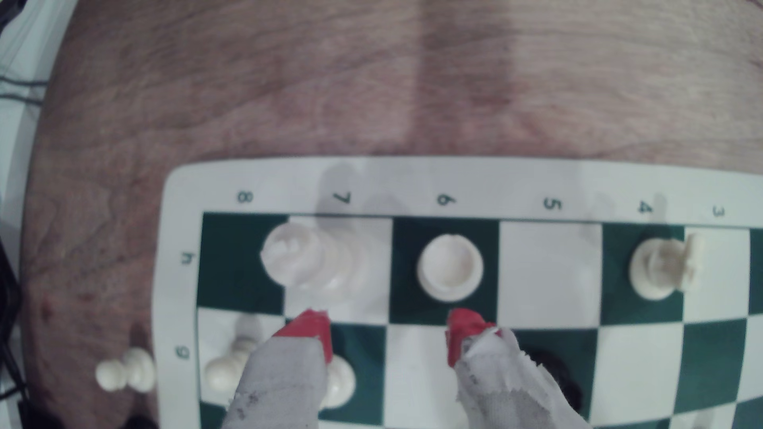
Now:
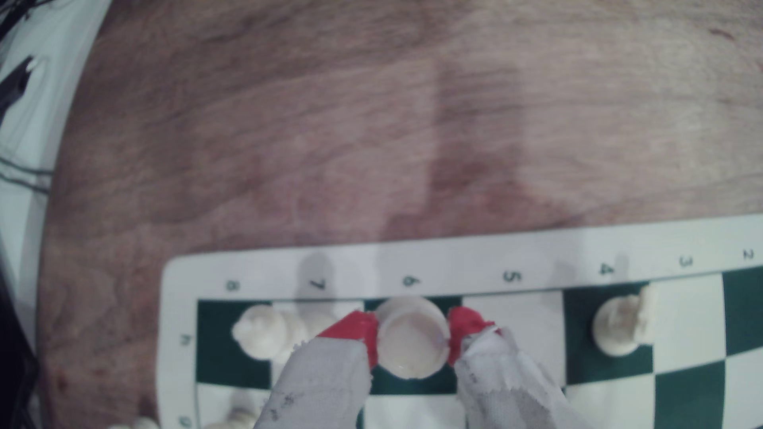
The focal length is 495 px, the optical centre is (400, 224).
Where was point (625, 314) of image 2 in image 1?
[667, 258]
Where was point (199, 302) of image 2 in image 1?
[205, 215]
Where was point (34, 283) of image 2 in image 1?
[20, 201]
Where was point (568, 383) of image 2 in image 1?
[601, 323]
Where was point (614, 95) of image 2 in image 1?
[656, 37]
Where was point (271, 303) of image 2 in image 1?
[288, 217]
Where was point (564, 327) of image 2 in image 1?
[602, 263]
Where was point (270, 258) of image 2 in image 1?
[288, 167]
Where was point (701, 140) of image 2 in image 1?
[735, 96]
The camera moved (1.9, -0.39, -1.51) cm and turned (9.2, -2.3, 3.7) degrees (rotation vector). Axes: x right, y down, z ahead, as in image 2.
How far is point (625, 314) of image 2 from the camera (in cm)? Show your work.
Match in image 1: (667, 258)
Lens distortion: too large to triangulate
Depth by eye ≈ 14.7 cm
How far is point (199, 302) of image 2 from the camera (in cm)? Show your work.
Match in image 1: (205, 215)
Lens distortion: too large to triangulate
Depth by eye ≈ 19.6 cm
